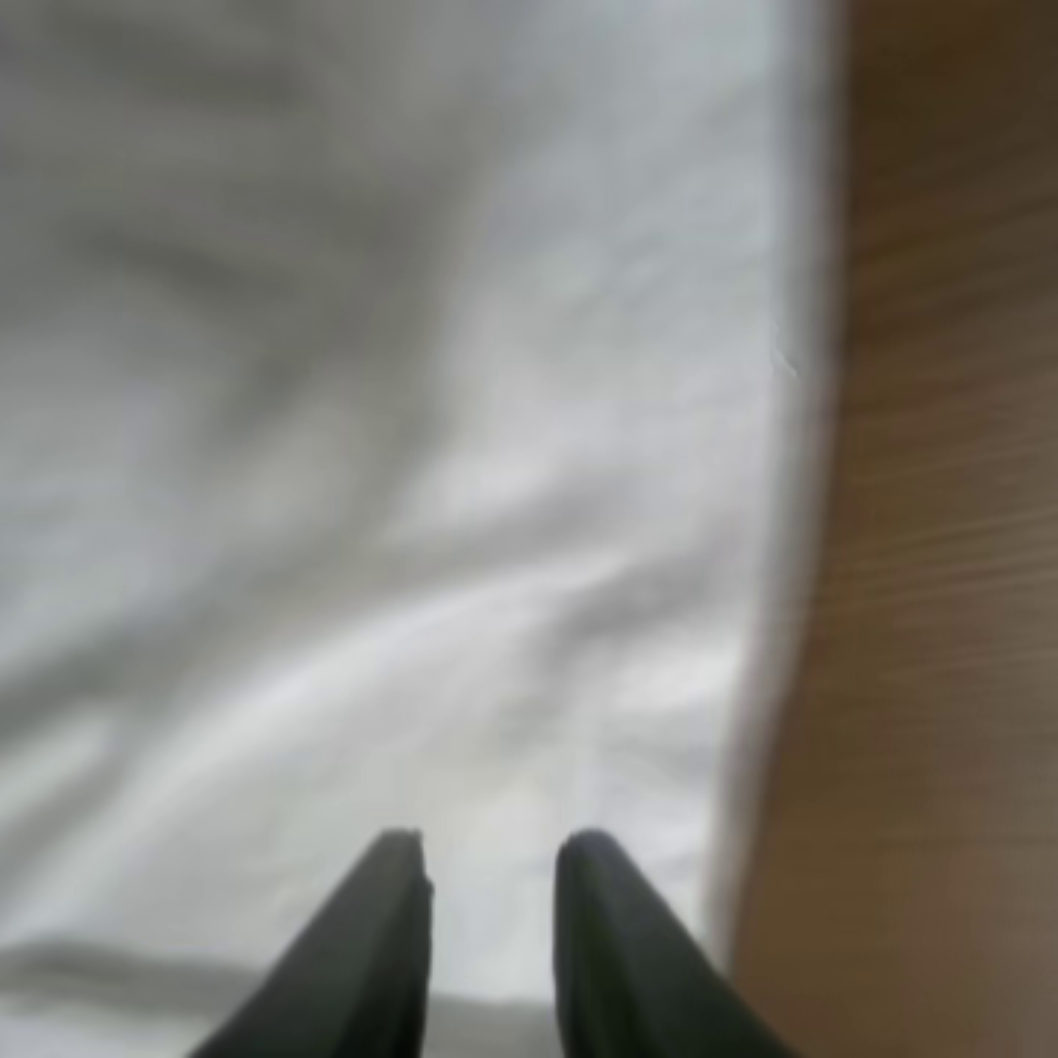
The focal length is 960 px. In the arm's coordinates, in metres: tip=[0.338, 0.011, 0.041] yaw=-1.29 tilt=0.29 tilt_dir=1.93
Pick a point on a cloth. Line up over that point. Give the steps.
Cloth: at (89, 383)
Going straight down, the gripper lands at: (595, 612)
Offset right in the image ≈ -0.083 m
Offset up in the image ≈ 0.027 m
Image right, in the arm's axes = (cos(yaw), sin(yaw)) = (cos(-1.29), sin(-1.29)) = (0.277, -0.961)
Image up, in the arm's axes = (-sin(yaw), cos(yaw)) = (0.961, 0.277)
Move = offset right · image right + offset up · image up = -0.083 · (0.277, -0.961) + 0.027 · (0.961, 0.277) = (0.003, 0.087) m
Goal = tip + move = (0.338, 0.011) + (0.003, 0.087) = (0.341, 0.098) m
Distance to move = √(0.003² + 0.087²) = 0.087 m
Lined up before moving (within 0.02 m)? 0.087 ≥ 0.02, so no
